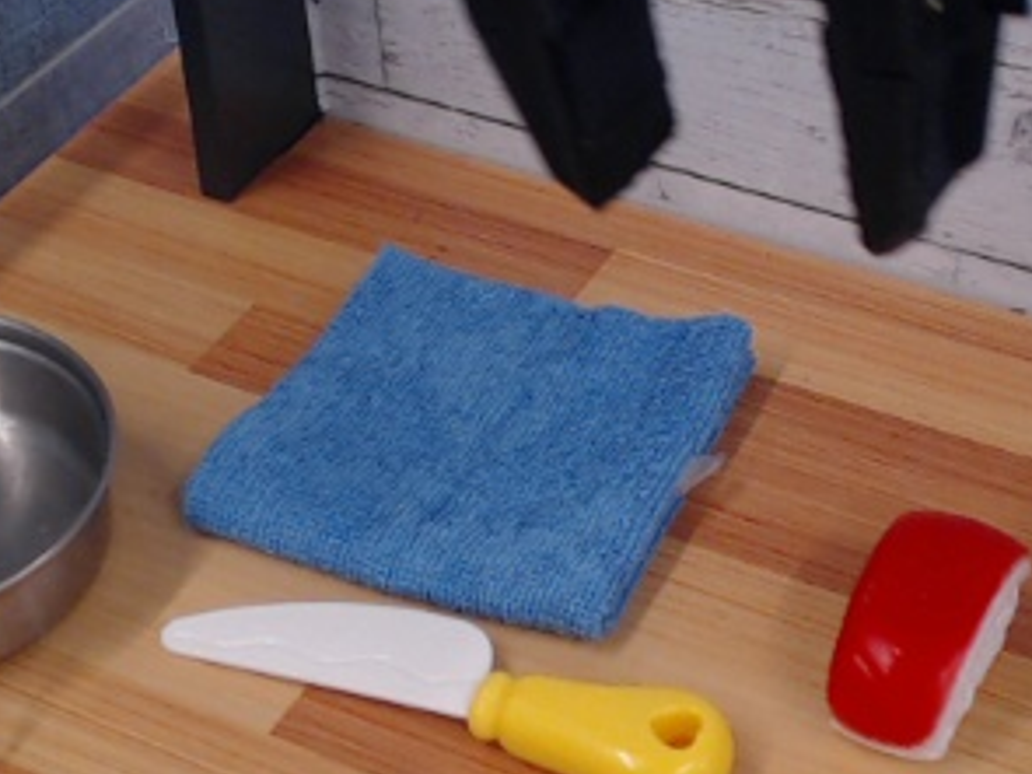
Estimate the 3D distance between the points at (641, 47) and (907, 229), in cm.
6.3
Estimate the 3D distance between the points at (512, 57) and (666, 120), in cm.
3.8
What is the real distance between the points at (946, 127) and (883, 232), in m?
0.02
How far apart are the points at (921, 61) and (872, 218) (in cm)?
3.0
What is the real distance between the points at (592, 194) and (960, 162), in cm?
5.9
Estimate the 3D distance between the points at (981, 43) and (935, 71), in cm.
2.2
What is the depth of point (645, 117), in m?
0.35
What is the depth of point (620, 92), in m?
0.34
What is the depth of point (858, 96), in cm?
29.5
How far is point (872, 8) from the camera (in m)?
0.28
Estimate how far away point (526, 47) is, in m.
0.32
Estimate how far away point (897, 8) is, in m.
0.28
